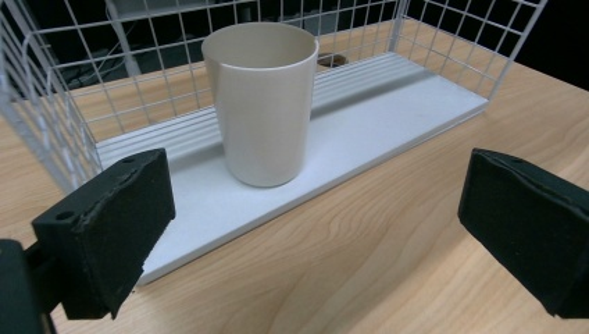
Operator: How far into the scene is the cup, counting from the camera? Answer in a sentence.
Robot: In camera coordinates, the cup has a depth of 223 millimeters.
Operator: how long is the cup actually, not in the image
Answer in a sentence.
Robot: The longest visible dimension of the cup is 117 millimeters.
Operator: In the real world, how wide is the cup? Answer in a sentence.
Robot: Measured across, the cup comes to 63 millimeters.
